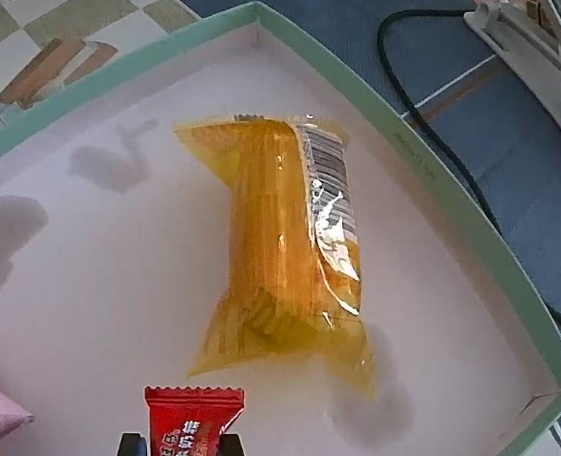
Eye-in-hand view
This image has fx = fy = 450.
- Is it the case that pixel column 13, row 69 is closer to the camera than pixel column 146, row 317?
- No.
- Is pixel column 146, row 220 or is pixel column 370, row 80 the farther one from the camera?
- Pixel column 370, row 80.
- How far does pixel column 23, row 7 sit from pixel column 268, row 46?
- 19.9 centimeters.
